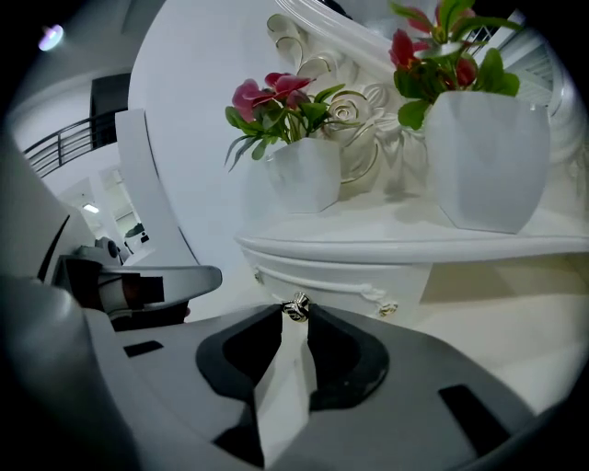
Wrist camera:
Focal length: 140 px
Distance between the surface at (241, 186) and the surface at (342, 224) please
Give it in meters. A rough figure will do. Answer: 0.28
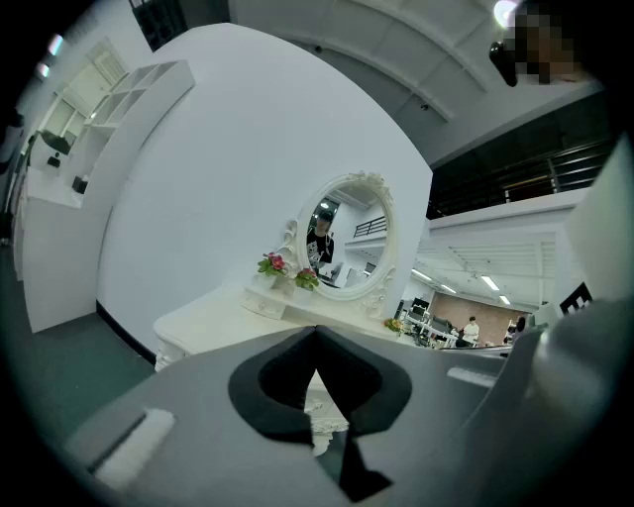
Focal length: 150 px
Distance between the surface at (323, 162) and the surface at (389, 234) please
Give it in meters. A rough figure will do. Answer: 0.46
